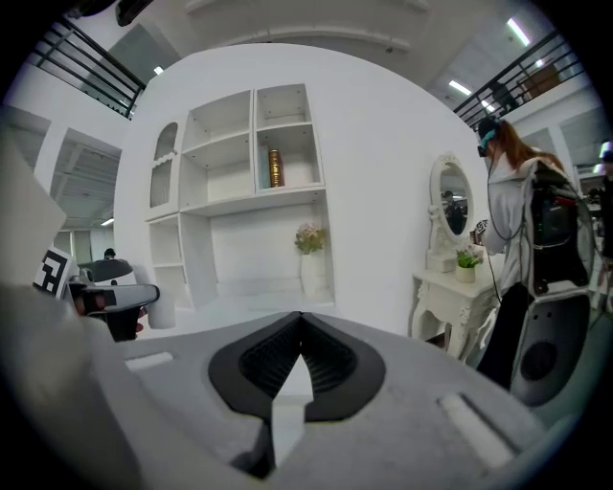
Question: The spot at (409,317) and the spot at (418,239): distance? (Unit: cm)
Answer: 57 cm

Question: What depth would a depth sensor at the camera report for the spot at (373,133)? (Unit: cm)
Answer: 76 cm

Question: Which lies at the greater depth: the spot at (415,130) or the spot at (322,307)?
Answer: the spot at (415,130)

Question: Checking: how far is the spot at (415,130) from the spot at (304,278)? (Unit: cm)
Answer: 132 cm

Question: Depth check: is the spot at (418,239) in front of the spot at (304,278) from the camera's point of view? Return a boolean.
Answer: false

Question: depth check: the spot at (232,116) vs the spot at (409,317), which is farther
Answer: the spot at (409,317)

